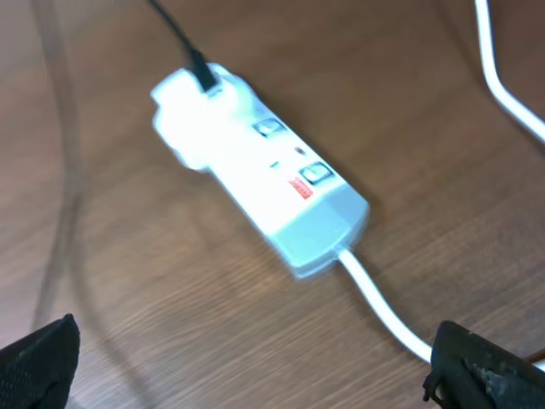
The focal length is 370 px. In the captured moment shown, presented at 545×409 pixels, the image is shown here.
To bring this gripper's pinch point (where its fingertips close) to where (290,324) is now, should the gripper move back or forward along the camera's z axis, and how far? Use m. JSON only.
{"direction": "forward", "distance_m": 0.133}

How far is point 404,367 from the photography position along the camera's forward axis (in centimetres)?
20.6

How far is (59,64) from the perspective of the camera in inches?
15.85

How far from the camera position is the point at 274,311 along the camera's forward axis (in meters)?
0.233

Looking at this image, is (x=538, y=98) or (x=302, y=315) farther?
(x=538, y=98)

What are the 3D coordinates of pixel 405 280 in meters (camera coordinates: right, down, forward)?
(0.081, 0.046, 0.228)

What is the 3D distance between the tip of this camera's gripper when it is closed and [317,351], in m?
0.137

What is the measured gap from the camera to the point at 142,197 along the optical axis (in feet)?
0.967

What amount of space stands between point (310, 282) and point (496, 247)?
114 millimetres

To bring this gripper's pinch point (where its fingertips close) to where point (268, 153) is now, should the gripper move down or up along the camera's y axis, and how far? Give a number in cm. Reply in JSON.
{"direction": "up", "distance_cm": 7.0}

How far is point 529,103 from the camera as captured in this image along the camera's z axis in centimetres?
26.8

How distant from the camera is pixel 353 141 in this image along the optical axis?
0.282 meters

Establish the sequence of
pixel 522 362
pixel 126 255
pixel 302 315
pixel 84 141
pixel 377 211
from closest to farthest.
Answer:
1. pixel 522 362
2. pixel 302 315
3. pixel 377 211
4. pixel 126 255
5. pixel 84 141

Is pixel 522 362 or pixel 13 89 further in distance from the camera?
pixel 13 89

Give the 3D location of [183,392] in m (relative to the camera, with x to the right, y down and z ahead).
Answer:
(-0.054, 0.114, 0.220)

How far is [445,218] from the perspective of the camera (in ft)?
0.790

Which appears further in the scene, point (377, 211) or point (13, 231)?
point (13, 231)

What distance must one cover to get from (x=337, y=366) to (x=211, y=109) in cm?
17.7

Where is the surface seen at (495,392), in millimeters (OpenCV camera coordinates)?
(43, 37, 73)

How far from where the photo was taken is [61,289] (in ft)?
0.881

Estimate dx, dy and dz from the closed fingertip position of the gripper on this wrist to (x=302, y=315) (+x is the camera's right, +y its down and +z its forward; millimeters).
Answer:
(23, 34, 135)

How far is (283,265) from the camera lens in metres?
0.246

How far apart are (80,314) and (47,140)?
7.41 inches

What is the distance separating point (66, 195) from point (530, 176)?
35.2 cm

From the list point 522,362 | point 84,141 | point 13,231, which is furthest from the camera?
point 84,141

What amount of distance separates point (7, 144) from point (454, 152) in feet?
1.335

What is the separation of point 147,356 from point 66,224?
136mm
